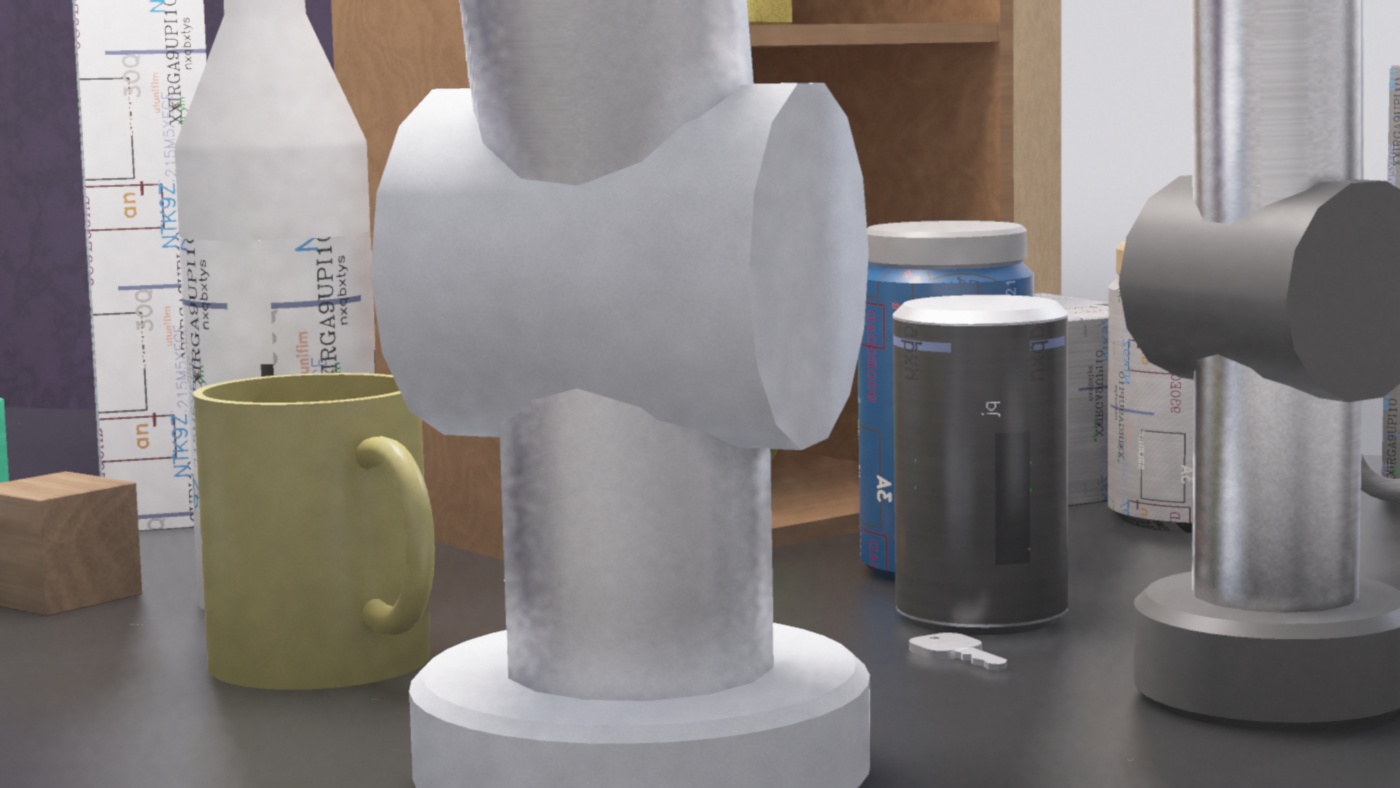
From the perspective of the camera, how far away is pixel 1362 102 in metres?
0.760

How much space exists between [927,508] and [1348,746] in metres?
0.201

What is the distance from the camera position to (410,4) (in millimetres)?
1053

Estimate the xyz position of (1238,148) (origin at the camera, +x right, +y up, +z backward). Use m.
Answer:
(0.170, 0.078, -0.750)

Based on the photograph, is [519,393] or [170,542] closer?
[519,393]

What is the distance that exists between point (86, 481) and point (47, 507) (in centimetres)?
3.9

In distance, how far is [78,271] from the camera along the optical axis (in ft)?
15.517

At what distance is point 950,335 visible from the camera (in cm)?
87.1

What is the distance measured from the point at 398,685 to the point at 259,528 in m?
0.074

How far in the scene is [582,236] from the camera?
648mm

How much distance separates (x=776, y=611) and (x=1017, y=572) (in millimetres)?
104

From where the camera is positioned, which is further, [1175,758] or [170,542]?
[170,542]

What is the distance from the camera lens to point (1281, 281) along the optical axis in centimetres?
72.9

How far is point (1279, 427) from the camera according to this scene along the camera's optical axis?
75.7 cm

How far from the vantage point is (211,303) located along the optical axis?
0.927m

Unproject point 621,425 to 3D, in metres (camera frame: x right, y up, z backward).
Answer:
(-0.022, -0.009, -0.665)
